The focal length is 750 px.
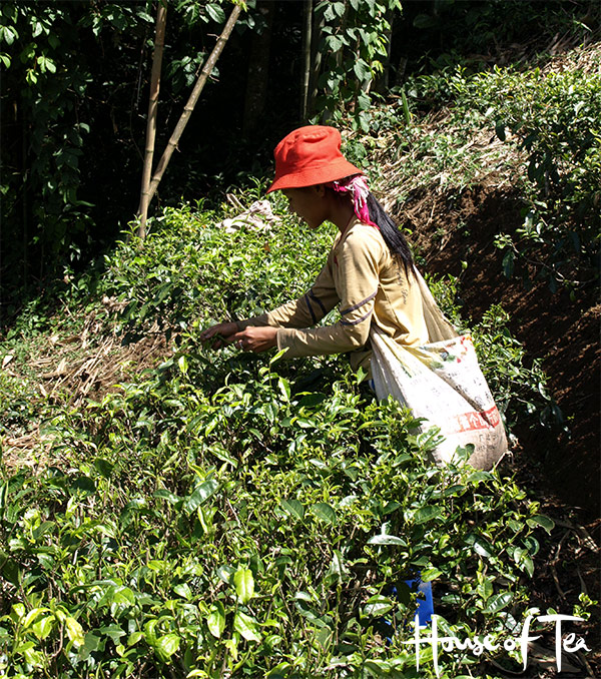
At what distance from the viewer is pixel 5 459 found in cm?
414

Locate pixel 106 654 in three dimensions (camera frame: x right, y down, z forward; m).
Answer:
(-0.43, 0.69, 1.66)

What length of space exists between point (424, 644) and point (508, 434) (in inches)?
57.8

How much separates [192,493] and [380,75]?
550cm

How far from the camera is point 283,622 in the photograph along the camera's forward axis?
1737mm

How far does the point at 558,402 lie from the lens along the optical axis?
3270 mm

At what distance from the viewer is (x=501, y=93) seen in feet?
14.0

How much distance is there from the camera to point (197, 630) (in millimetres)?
1535

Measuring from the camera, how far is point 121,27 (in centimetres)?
521

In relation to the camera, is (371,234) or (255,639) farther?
(371,234)

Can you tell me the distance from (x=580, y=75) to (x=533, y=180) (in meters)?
0.73

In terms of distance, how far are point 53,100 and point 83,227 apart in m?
0.96

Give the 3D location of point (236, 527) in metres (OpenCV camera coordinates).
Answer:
(-0.16, 0.47, 1.89)

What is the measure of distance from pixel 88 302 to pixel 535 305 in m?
3.45

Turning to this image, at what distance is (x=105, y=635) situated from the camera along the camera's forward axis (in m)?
1.63

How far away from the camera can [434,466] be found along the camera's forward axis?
1.97 metres

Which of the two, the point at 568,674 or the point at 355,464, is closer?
the point at 355,464

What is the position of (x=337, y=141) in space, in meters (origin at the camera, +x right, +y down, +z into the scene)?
(0.12, -0.64, 2.43)

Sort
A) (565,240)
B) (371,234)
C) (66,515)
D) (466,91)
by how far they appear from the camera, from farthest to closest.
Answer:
(466,91) → (565,240) → (371,234) → (66,515)

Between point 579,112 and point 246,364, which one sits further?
point 579,112

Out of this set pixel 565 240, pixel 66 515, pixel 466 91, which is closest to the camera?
pixel 66 515

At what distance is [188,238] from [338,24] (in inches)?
116

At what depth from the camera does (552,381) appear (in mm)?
3365
